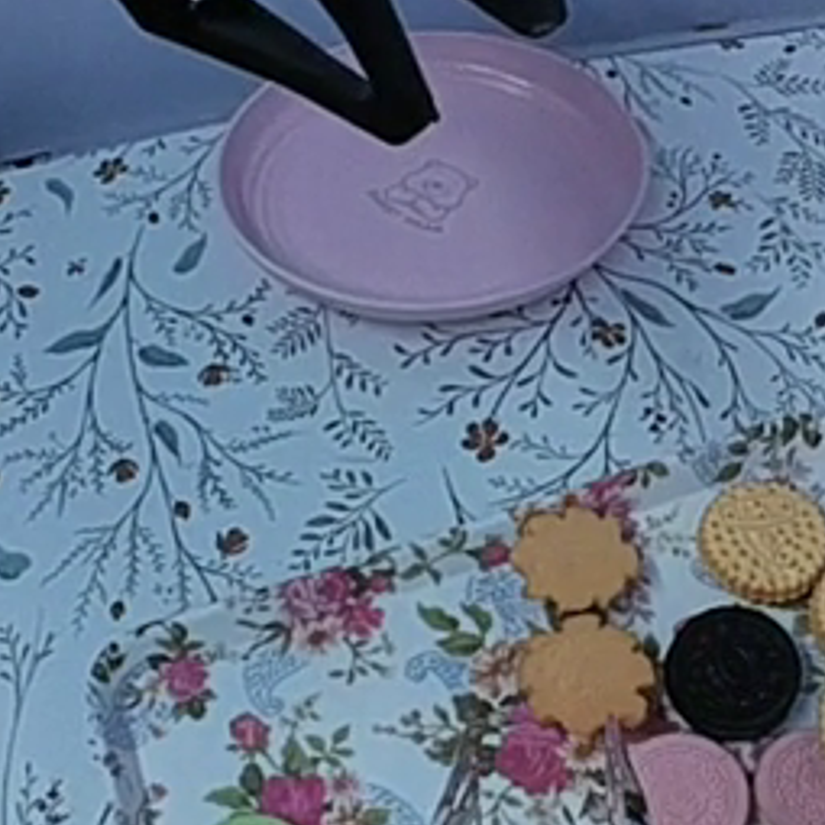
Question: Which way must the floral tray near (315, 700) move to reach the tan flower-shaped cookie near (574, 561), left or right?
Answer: right

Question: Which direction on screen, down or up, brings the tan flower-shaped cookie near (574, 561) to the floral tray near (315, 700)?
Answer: down

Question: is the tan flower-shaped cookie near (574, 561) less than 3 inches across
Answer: yes

